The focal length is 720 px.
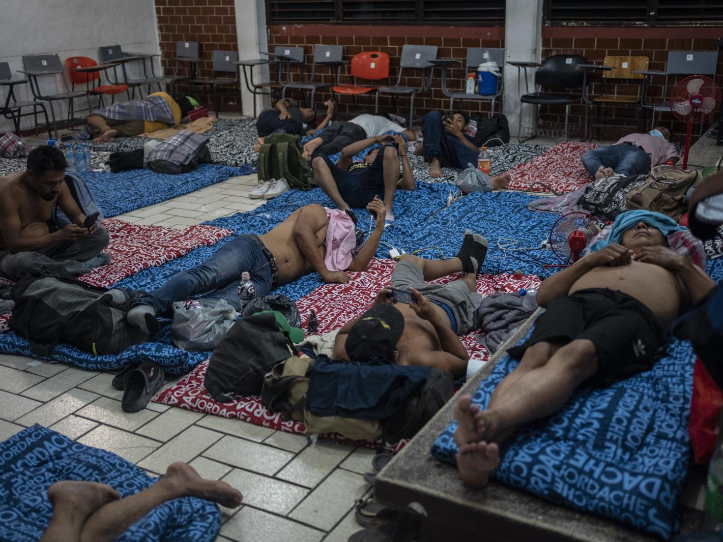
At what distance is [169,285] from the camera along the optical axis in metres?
4.09

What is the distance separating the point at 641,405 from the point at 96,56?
35.7ft

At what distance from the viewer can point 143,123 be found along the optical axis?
970 centimetres

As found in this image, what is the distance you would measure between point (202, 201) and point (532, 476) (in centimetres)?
533

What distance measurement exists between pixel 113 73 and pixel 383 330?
9944mm

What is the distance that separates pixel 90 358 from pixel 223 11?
8857mm

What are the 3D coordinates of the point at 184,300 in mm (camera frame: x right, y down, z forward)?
(-1020, 172, 4162)

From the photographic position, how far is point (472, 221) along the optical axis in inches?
231

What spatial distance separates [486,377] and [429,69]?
7.81 meters

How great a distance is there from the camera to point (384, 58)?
33.4ft

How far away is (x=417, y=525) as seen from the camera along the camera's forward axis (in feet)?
8.28

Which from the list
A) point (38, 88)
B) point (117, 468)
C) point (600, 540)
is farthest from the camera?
point (38, 88)

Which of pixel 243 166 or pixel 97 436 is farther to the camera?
pixel 243 166

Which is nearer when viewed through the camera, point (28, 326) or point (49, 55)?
point (28, 326)

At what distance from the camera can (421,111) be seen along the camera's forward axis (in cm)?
1039

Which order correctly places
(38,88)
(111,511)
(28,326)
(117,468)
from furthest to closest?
(38,88)
(28,326)
(117,468)
(111,511)

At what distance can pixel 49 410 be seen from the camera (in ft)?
11.4

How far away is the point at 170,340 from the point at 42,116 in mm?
8087

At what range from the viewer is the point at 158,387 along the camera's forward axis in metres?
3.58

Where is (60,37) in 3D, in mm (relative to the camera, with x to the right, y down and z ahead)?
(-4459, -3460, 10696)

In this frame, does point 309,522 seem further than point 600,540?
Yes

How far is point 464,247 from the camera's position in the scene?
470 cm

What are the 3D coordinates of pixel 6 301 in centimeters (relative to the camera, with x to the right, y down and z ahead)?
(-218, 19, 444)
